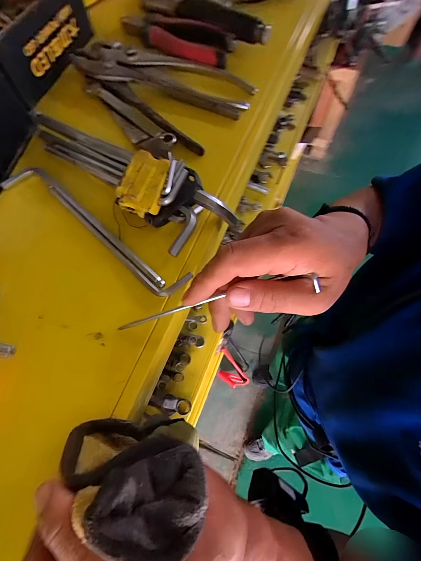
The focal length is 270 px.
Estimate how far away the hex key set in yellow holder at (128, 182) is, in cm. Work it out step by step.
Edges: (36, 114), (240, 231)
True size ≈ 20.4 cm
Size in pixels = √((240 - 36)² + (231 - 114)²) = 235 px
Depth = focal length · true size / size in pixels = 270 · 20.4 / 235 = 23.4 cm
